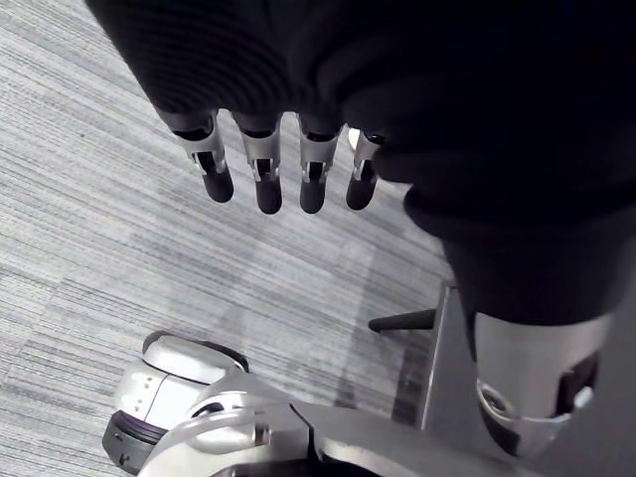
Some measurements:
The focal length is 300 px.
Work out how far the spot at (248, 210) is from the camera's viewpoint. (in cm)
around 65.5cm

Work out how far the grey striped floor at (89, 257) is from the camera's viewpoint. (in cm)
around 53.1cm

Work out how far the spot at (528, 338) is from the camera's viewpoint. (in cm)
around 6.4cm

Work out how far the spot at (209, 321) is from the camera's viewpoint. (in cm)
around 58.0cm

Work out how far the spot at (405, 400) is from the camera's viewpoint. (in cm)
around 70.7cm

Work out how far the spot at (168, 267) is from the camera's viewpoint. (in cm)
around 57.3cm

